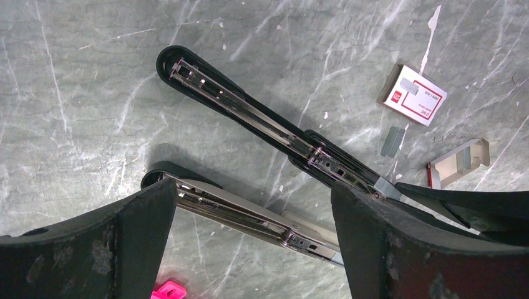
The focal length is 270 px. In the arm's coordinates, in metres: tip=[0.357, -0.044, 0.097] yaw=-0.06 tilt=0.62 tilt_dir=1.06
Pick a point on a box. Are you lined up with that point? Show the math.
Box: at (410, 94)
Where the gripper would land if lowered straight down: (225, 137)
Gap right in the image ≈ 0.179 m
Gap up in the image ≈ 0.034 m
Image right, in the arm's axes = (cos(yaw), sin(yaw)) = (cos(-0.06), sin(-0.06)) = (0.998, -0.060)
Image up, in the arm's axes = (-sin(yaw), cos(yaw)) = (0.060, 0.998)
Move = gap right × image right + gap up × image up = 0.179 × (0.998, -0.060) + 0.034 × (0.060, 0.998) = (0.181, 0.023) m
New position = tip + move = (0.357, -0.044) + (0.181, 0.023) = (0.538, -0.021) m
Length of the move = √(0.181² + 0.023²) = 0.182 m
Lined up (within 0.02 m)? 0.182 ≥ 0.02, so no
